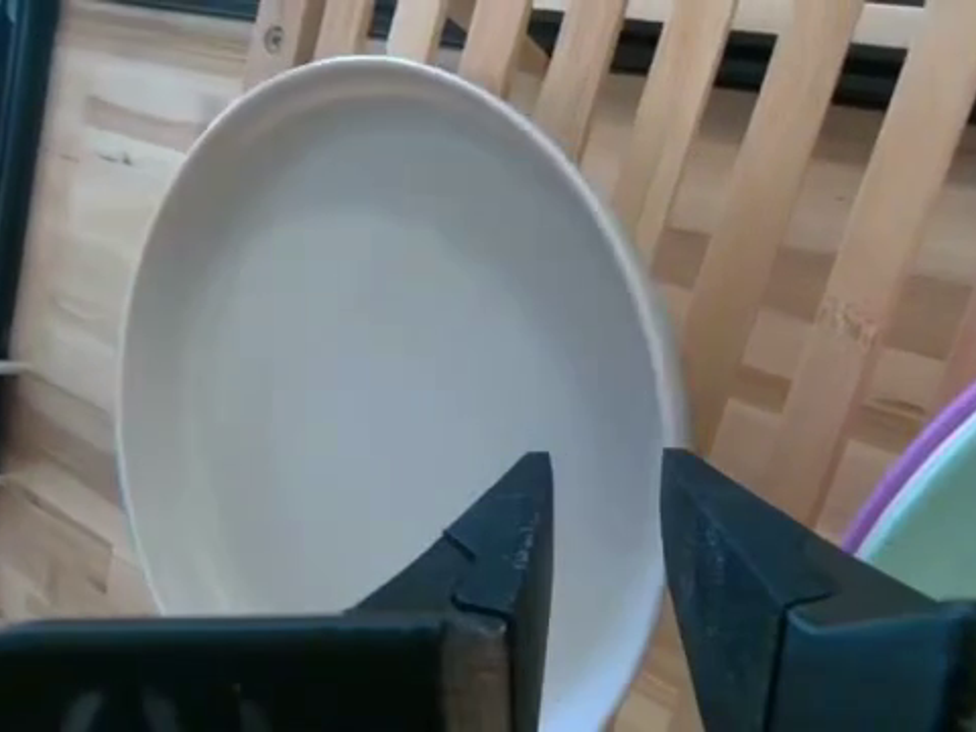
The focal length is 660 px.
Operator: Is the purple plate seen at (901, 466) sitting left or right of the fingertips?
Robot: Should be right.
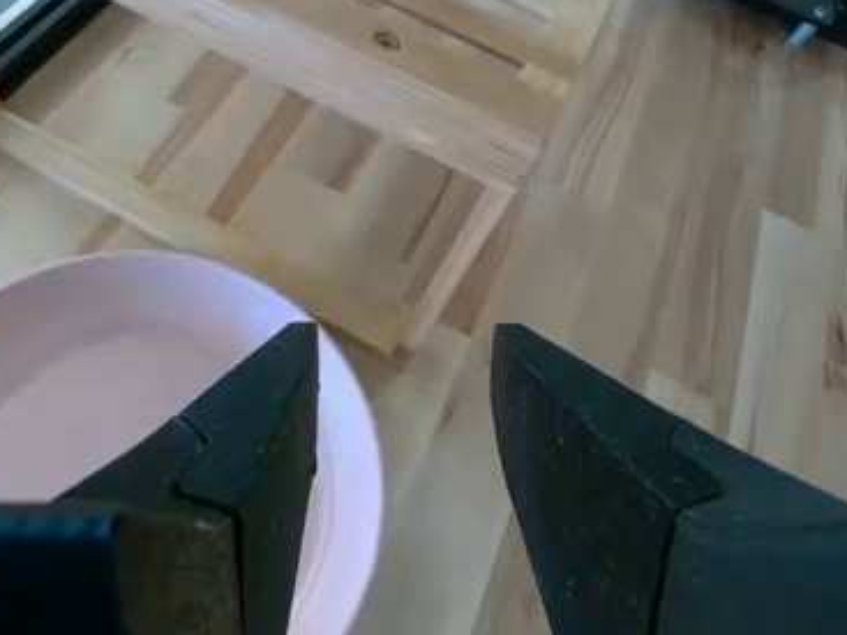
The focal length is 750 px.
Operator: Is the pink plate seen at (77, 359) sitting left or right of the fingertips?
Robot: Should be left.
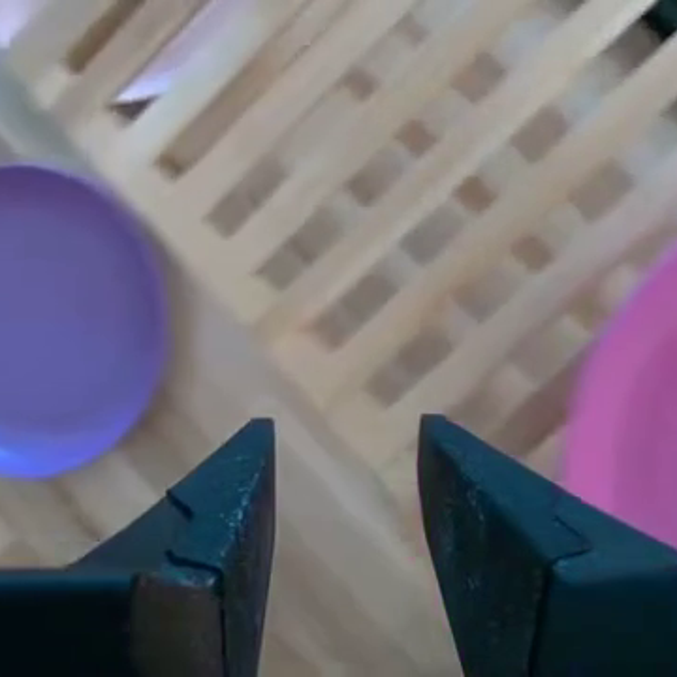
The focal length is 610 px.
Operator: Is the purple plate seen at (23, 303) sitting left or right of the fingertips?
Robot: Should be left.
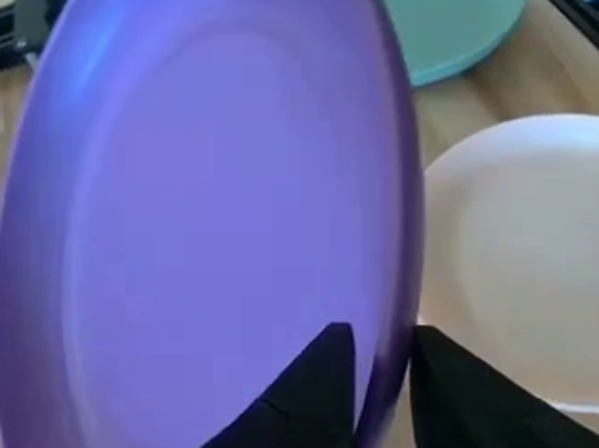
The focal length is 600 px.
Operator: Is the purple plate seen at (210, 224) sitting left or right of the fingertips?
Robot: Should be left.
